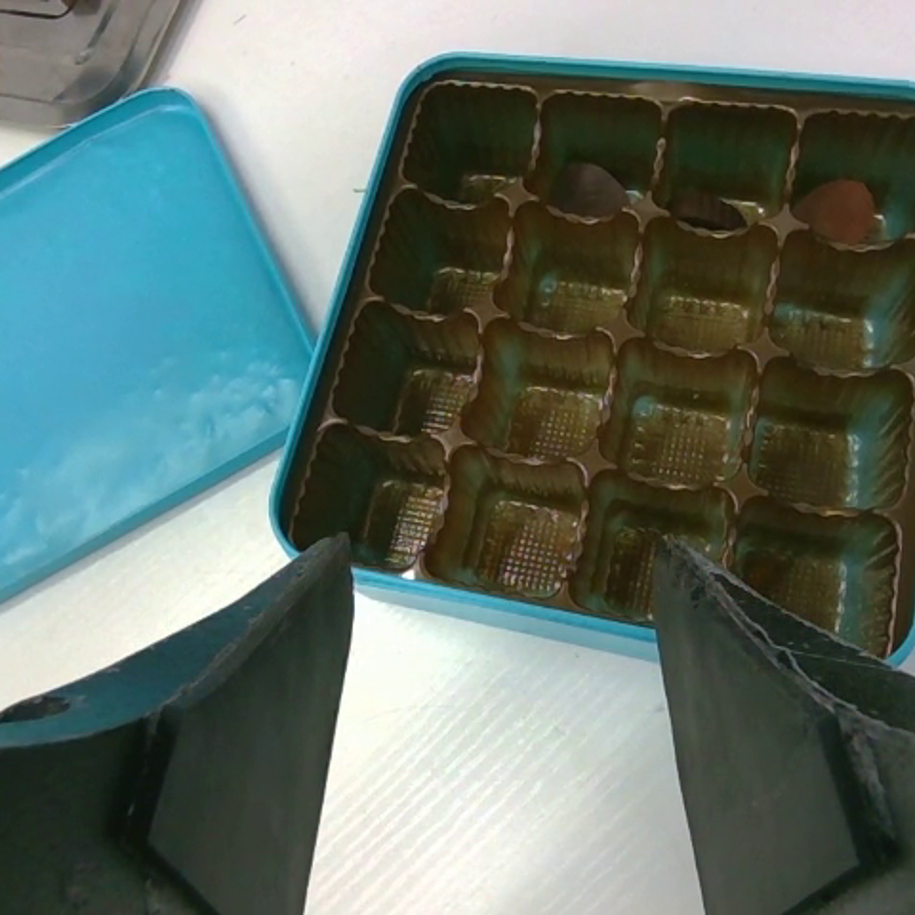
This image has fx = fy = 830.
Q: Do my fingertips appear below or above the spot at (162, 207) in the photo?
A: Below
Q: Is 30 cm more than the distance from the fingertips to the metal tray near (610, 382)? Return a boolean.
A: True
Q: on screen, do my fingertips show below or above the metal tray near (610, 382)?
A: Below
